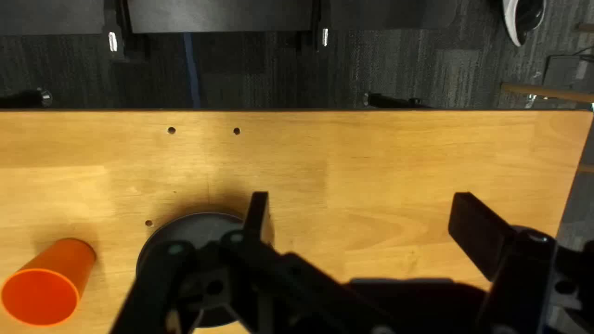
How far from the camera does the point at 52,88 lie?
1081 mm

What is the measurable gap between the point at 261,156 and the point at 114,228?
8.60 inches

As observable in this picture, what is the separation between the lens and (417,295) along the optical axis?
0.297 ft

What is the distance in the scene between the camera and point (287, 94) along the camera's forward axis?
3.954 ft

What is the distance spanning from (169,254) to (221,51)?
1.125m

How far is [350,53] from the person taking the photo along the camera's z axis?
1.198 metres

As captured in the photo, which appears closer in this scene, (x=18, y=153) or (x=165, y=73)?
(x=18, y=153)

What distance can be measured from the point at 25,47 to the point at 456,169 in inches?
49.01

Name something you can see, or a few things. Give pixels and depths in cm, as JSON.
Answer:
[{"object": "cup", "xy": [70, 264], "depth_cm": 40.1}, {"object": "bowl", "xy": [196, 230], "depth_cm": 42.1}]

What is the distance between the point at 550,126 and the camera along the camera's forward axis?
52.7 cm

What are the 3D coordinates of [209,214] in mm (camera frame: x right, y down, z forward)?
(-108, 55, 414)

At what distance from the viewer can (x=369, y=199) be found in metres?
0.512

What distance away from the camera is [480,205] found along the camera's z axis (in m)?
0.141

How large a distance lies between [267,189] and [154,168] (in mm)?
150

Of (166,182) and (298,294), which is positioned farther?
(166,182)

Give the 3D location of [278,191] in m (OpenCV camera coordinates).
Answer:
(-0.028, 0.032, 0.482)

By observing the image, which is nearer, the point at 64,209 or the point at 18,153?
the point at 18,153

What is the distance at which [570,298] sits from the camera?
4.46 inches
